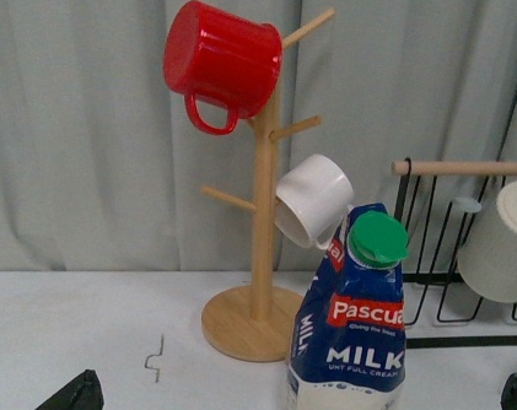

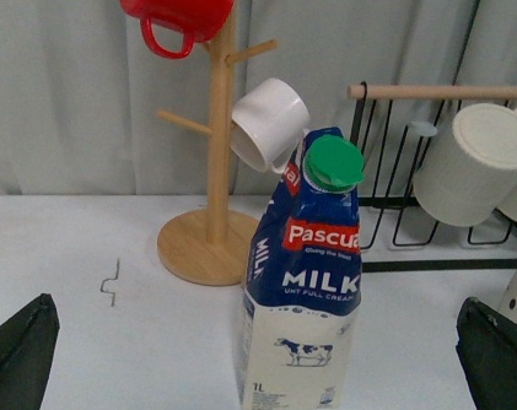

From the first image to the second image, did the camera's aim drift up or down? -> down
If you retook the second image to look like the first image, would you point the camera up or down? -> up
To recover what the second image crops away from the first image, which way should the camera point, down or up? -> up
